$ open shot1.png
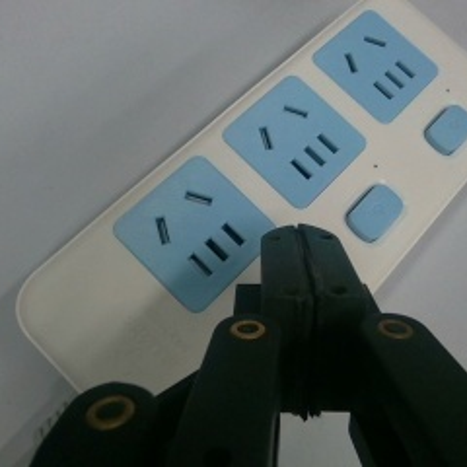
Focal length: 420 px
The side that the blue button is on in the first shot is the right.
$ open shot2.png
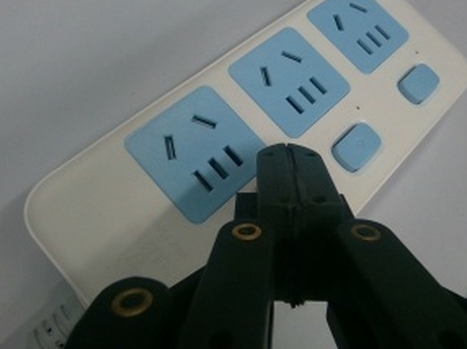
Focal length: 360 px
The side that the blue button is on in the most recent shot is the right.
